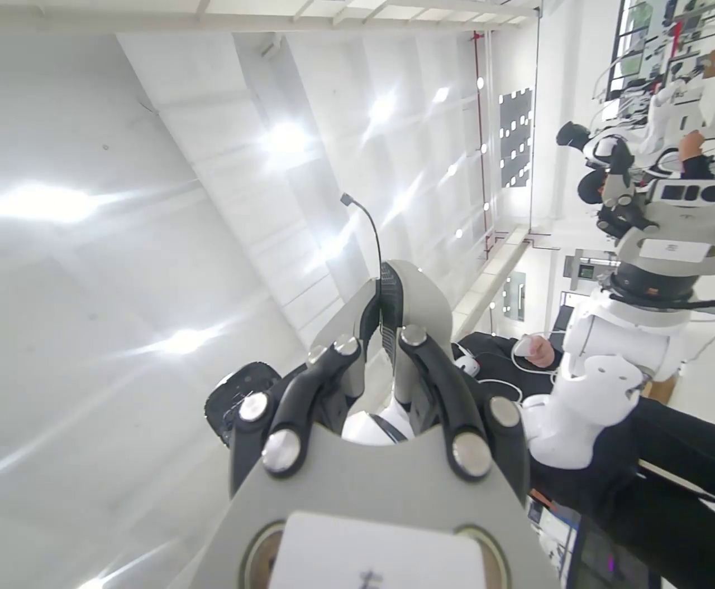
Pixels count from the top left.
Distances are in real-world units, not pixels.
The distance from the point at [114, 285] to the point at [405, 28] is 20.9 ft.
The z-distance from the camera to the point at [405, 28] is 15.6 ft.
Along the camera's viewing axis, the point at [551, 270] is 22.0 ft out.
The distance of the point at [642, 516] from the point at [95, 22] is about 17.0 ft.
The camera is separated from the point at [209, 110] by 11.4 ft.
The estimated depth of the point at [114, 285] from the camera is 9.9 ft.
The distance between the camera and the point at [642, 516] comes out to 1.8 ft.
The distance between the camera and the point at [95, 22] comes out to 8.4 ft.
